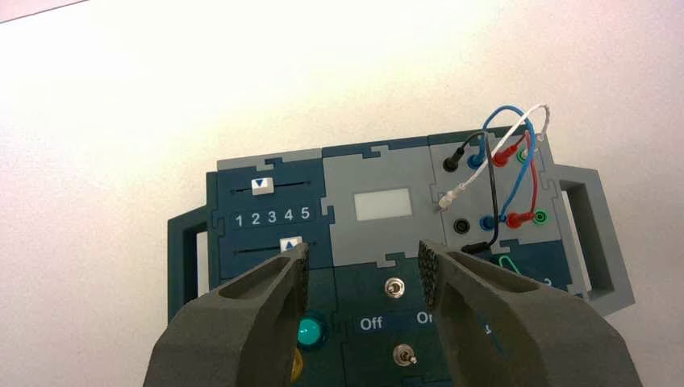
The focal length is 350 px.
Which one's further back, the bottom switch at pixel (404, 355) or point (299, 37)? point (299, 37)
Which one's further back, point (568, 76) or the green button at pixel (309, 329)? point (568, 76)
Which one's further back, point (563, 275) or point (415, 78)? point (415, 78)
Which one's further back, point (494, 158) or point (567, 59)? point (567, 59)
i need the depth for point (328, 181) approximately 32.3cm
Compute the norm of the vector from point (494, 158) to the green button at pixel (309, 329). approximately 22.1cm
